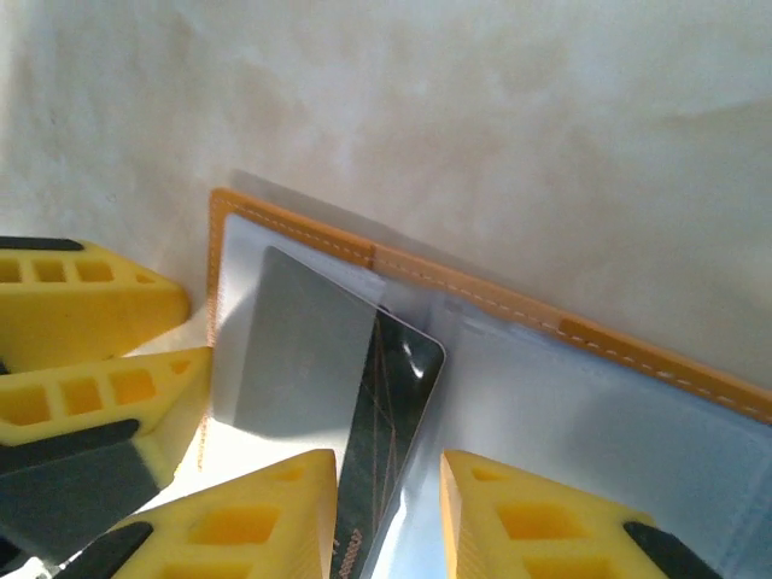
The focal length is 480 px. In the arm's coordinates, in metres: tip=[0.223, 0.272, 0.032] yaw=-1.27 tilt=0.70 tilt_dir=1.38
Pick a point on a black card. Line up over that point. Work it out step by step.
Black card: at (389, 392)
Spot straight below the gripper: (435, 441)
Error right in the image: about -0.012 m
Error up in the image: about 0.010 m
Image right, in the arm's axes = (cos(yaw), sin(yaw)) = (cos(-1.27), sin(-1.27)) = (0.296, -0.955)
Image up, in the arm's axes = (-sin(yaw), cos(yaw)) = (0.955, 0.296)
Move = error right * image right + error up * image up = -0.012 * (0.296, -0.955) + 0.010 * (0.955, 0.296) = (0.006, 0.014) m
Target = tip + move = (0.223, 0.272) + (0.006, 0.014) = (0.229, 0.286) m
Distance to move = sqrt(0.006^2 + 0.014^2) = 0.015 m
Lined up to begin with (within 0.02 m)? 0.015 < 0.02, so yes
